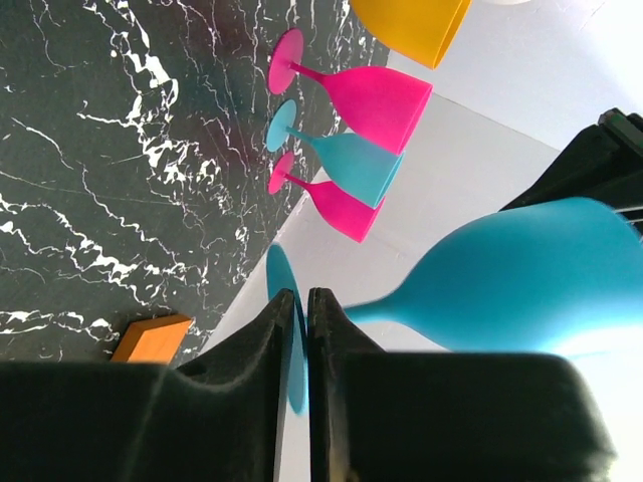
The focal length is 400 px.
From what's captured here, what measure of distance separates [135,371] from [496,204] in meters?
0.942

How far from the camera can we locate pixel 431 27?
304 mm

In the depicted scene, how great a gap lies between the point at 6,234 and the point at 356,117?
1.048ft

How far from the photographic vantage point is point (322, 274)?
0.812 metres

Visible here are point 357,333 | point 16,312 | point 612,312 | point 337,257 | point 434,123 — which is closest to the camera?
point 357,333

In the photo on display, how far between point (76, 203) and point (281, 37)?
0.891 feet

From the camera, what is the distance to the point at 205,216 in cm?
46.6

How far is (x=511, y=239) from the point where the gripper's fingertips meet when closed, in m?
0.100

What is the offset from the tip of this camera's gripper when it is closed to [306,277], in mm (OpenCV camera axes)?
(-23, 50, 659)

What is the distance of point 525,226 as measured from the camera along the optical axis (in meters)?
0.181

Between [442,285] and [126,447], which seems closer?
[126,447]

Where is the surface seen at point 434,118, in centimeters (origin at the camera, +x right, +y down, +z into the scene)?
(26.8, -30.0, 94.0)

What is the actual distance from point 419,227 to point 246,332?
0.796 m

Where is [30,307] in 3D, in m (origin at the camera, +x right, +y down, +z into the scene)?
(-0.211, 0.046, 0.282)

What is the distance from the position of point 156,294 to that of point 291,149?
304 millimetres

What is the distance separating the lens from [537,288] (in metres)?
0.164

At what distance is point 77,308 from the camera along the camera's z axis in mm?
331

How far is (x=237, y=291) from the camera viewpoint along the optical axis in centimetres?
74.5

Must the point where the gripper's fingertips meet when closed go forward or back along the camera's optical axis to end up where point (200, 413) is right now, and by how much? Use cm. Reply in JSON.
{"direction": "back", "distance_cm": 10.1}

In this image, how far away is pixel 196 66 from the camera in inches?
12.53

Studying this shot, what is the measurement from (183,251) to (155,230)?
0.080 metres

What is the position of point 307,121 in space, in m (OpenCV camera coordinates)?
(-0.023, -0.196, 0.626)

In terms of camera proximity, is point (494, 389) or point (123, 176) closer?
point (494, 389)

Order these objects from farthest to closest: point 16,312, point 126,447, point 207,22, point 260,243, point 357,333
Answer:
point 260,243, point 207,22, point 16,312, point 357,333, point 126,447

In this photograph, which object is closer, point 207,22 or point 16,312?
point 16,312

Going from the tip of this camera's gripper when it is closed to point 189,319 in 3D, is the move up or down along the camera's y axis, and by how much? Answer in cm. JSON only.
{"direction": "down", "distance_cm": 8.5}

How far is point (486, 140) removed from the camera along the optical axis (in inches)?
36.52
